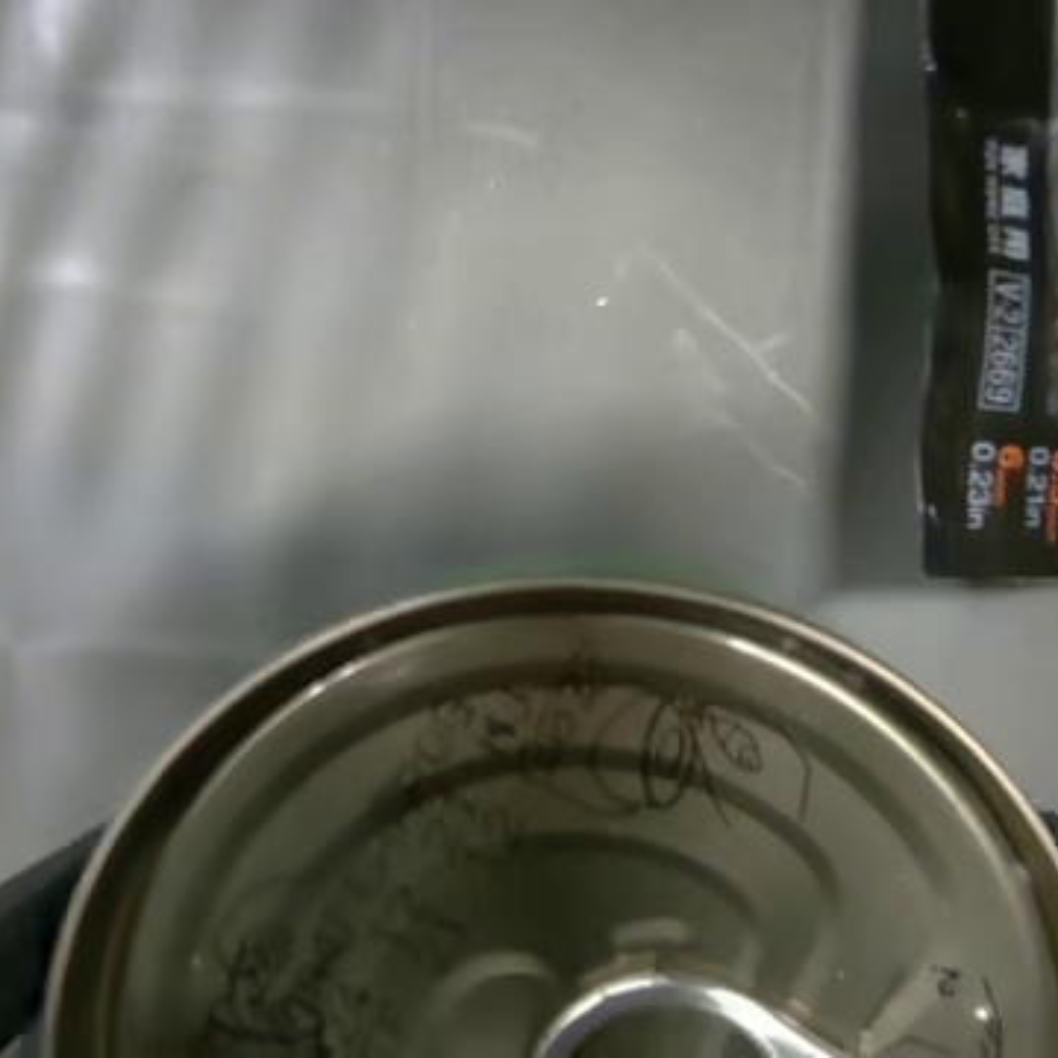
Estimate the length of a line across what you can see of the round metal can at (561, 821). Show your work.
Actual size ≈ 6.6 cm
Opposite edges: (116, 821), (1038, 821)
Size in the image = 1038 - 116 = 922 px
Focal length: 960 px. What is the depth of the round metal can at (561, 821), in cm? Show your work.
Depth = focal length × actual size / size in the image = 960 × 6.6 / 922 = 6.9 cm
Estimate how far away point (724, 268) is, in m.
0.096
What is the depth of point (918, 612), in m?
0.097
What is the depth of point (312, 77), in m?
0.096
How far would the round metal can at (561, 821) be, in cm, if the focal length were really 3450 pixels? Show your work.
Depth = focal length × actual size / size in the image = 3450 × 6.6 / 922 = 24.7 cm
